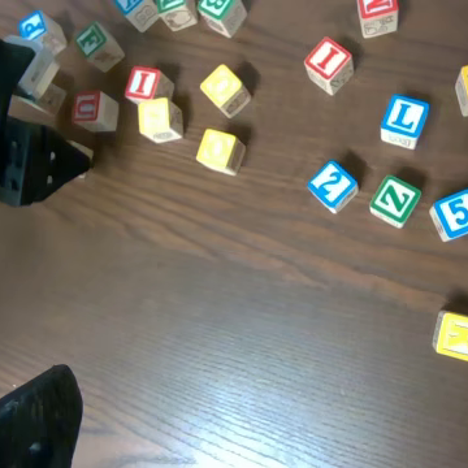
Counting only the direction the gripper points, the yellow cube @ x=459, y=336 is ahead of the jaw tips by 17.4 centimeters.
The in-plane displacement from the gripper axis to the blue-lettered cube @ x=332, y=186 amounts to 4.2 centimeters to the right and 3.6 centimeters down.
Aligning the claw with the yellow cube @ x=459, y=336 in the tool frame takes 13.0 centimeters to the right and 12.4 centimeters down.
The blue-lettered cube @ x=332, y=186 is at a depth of 33.8 centimeters.
